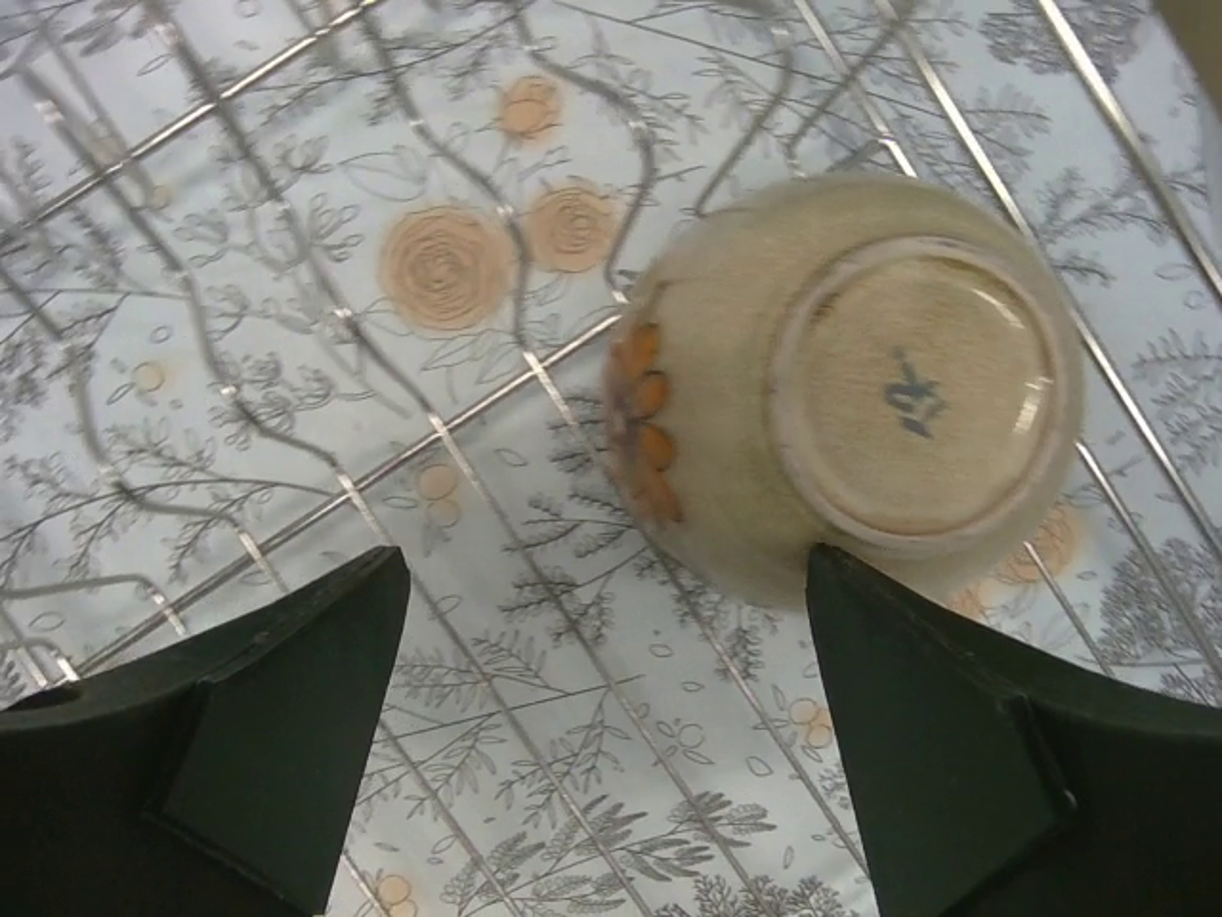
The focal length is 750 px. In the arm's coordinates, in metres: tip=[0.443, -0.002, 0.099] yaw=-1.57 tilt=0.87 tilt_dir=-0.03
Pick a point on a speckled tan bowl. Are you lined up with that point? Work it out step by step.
Speckled tan bowl: at (841, 383)
Spot straight below the gripper: (600, 529)
Offset right in the image: about 0.044 m
Offset up in the image: about 0.035 m
Image right, in the arm's axes = (cos(yaw), sin(yaw)) = (cos(-1.57), sin(-1.57)) = (0.001, -1.000)
Image up, in the arm's axes = (-sin(yaw), cos(yaw)) = (1.000, 0.001)
Move = offset right * image right + offset up * image up = 0.044 * (0.001, -1.000) + 0.035 * (1.000, 0.001) = (0.035, -0.044) m
Goal = tip + move = (0.443, -0.002) + (0.035, -0.044) = (0.478, -0.046) m
Length of the move = sqrt(0.035^2 + (-0.044)^2) = 0.056 m
Lined up (within 0.02 m)? 0.056 >= 0.02, so no
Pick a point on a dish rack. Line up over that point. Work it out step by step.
Dish rack: at (287, 383)
Spot straight below the gripper: (600, 529)
Offset right in the image: about -0.096 m
Offset up in the image: about 0.045 m
Image right, in the arm's axes = (cos(yaw), sin(yaw)) = (cos(-1.57), sin(-1.57)) = (0.001, -1.000)
Image up, in the arm's axes = (-sin(yaw), cos(yaw)) = (1.000, 0.001)
Move = offset right * image right + offset up * image up = -0.096 * (0.001, -1.000) + 0.045 * (1.000, 0.001) = (0.045, 0.096) m
Goal = tip + move = (0.443, -0.002) + (0.045, 0.096) = (0.488, 0.094) m
Length of the move = sqrt(0.045^2 + 0.096^2) = 0.106 m
Lined up already (within 0.02 m)? 0.106 >= 0.02, so no
